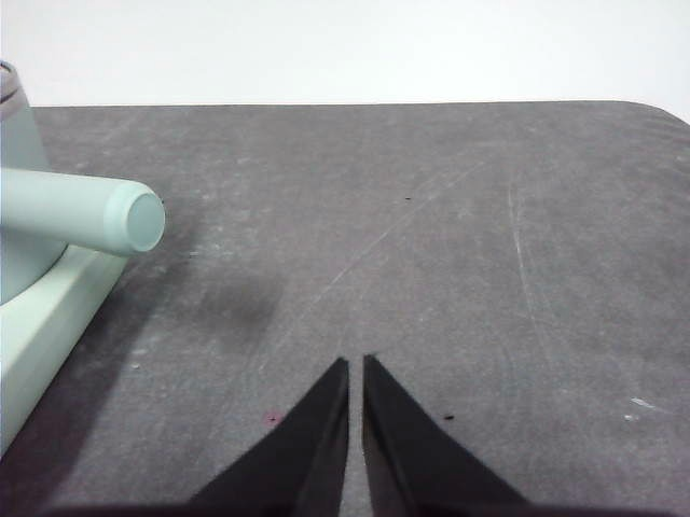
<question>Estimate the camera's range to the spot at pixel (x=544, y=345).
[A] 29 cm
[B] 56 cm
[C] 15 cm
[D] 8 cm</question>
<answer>A</answer>
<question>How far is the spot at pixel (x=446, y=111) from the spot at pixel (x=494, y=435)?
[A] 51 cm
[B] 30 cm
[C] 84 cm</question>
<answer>A</answer>
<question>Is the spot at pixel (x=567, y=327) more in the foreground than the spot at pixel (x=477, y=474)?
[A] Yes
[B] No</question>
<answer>B</answer>
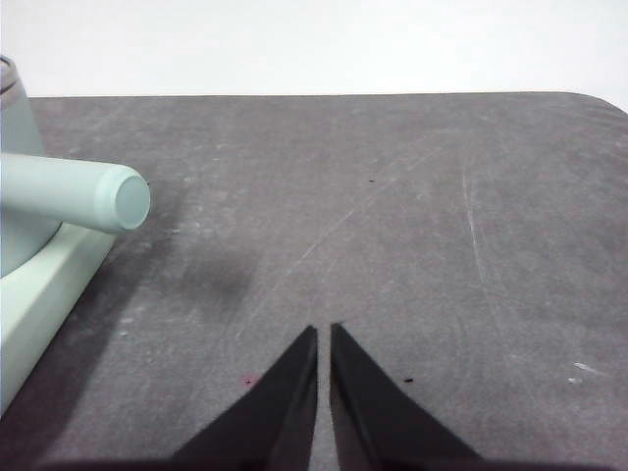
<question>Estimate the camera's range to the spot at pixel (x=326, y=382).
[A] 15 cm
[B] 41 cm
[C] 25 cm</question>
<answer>C</answer>
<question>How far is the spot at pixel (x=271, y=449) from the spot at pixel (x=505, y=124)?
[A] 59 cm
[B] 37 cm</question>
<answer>A</answer>
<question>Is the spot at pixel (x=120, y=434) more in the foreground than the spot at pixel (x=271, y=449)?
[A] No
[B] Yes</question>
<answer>A</answer>
